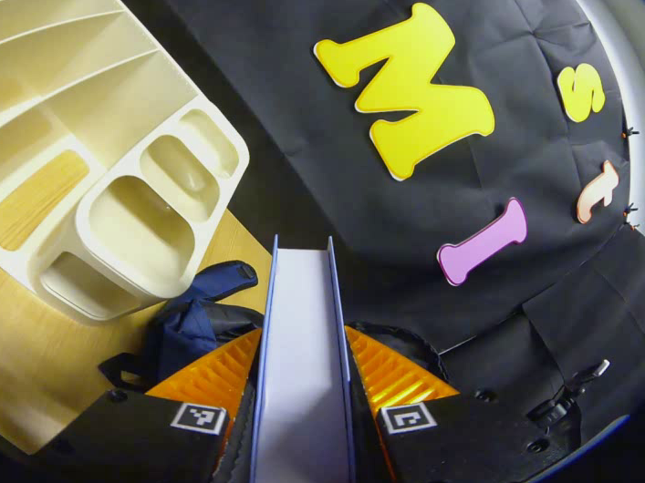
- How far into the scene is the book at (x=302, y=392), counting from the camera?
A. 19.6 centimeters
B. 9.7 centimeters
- B. 9.7 centimeters
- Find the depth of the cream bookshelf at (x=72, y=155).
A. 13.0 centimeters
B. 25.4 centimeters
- B. 25.4 centimeters
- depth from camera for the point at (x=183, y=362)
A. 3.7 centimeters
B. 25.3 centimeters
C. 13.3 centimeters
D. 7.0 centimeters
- B. 25.3 centimeters
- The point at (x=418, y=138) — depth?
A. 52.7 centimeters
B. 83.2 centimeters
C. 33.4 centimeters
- A. 52.7 centimeters
